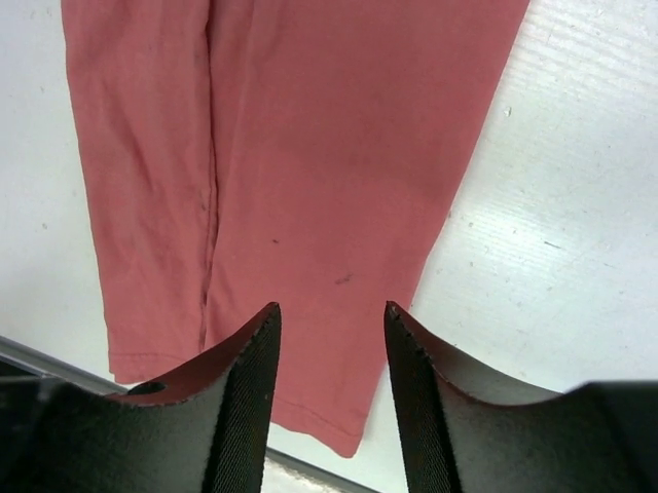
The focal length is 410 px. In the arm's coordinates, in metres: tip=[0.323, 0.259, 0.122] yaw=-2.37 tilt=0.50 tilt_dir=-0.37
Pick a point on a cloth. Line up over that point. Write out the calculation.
Cloth: at (278, 146)
Going straight down, the gripper lands at: (375, 211)
Gap right in the picture ≈ -0.058 m
Gap up in the picture ≈ 0.037 m
Picture right, in the arm's axes = (cos(yaw), sin(yaw)) = (cos(-2.37), sin(-2.37)) = (-0.717, -0.697)
Picture up, in the arm's axes = (-sin(yaw), cos(yaw)) = (0.697, -0.717)
Move = gap right · picture right + gap up · picture up = -0.058 · (-0.717, -0.697) + 0.037 · (0.697, -0.717) = (0.067, 0.014) m
Target = tip + move = (0.323, 0.259) + (0.067, 0.014) = (0.390, 0.273) m
Distance to move = √(0.067² + 0.014²) = 0.068 m
Lined up to begin with (within 0.02 m)? 0.068 ≥ 0.02, so no
